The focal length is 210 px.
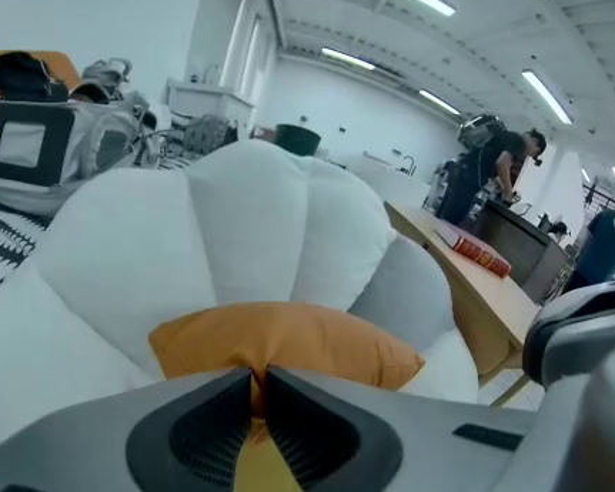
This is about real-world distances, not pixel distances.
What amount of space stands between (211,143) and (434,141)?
5918 mm

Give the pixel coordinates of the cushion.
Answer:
(287, 340)

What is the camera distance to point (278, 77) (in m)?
4.20

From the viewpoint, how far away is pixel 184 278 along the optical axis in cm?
26.9

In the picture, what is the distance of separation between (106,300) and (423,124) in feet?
20.82

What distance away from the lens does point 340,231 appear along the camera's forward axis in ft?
1.42

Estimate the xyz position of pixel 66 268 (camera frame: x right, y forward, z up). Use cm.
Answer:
(-26.2, 14.6, -2.3)

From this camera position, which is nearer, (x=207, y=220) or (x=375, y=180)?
(x=207, y=220)

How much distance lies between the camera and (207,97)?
1236 mm

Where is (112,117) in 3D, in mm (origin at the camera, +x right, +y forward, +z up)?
(-337, 258, 244)

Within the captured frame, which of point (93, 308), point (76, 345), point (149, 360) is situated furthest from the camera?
point (149, 360)

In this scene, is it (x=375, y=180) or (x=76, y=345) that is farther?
(x=375, y=180)

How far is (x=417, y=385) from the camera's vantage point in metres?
0.38

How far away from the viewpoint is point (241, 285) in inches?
13.57

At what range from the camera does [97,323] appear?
16.2cm

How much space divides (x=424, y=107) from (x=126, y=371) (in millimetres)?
6444

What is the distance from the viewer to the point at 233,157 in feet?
1.11

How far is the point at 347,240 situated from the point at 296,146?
2.93 metres
